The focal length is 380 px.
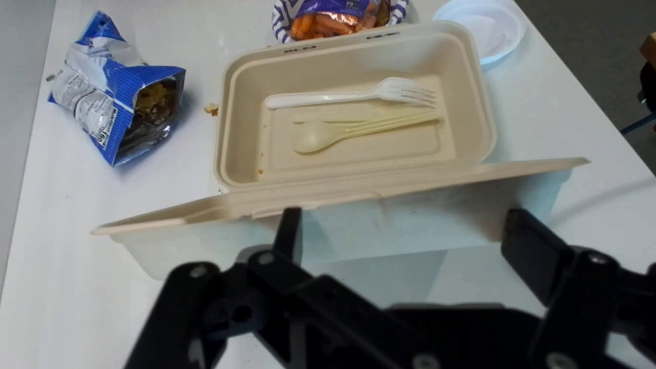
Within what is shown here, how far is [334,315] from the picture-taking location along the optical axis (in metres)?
0.084

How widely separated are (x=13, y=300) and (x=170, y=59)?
0.329 metres

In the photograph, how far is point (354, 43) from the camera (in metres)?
0.373

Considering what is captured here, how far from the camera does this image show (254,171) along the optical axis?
0.379 meters

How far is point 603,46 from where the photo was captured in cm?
119.8

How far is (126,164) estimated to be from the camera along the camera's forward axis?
16.86 inches

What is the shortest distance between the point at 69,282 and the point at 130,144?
0.152 m

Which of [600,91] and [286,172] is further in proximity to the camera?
[600,91]

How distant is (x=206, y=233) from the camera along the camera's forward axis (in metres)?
0.164

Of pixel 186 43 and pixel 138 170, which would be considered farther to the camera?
pixel 186 43

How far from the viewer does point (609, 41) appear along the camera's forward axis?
1.202m

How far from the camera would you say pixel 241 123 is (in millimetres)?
379

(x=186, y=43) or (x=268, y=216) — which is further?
(x=186, y=43)

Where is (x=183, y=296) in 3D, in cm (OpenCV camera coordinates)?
(-3.8, 2.9, 9.7)

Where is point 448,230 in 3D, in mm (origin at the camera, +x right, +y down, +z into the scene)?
(50, 19, 161)

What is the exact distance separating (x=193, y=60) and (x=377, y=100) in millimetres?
263

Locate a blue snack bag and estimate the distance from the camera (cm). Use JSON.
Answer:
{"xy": [118, 87], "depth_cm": 39.5}

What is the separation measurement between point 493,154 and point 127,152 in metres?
0.374
